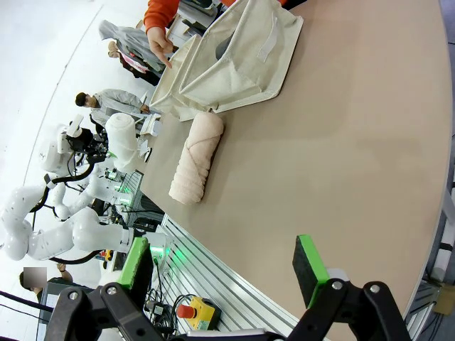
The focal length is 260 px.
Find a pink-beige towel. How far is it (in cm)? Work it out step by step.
Pixel: (195, 160)
Opposite edges: (182, 203), (212, 114)
Size in the image = sqrt((212 - 182)**2 + (203 - 114)**2) = 94 px
Actual size ~ 21.5 cm
Distance = focal length * actual size / size in the image = 260 * 21.5 / 94 = 59.5 cm
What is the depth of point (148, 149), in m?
2.244
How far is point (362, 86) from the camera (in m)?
0.306
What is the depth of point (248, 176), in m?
0.466
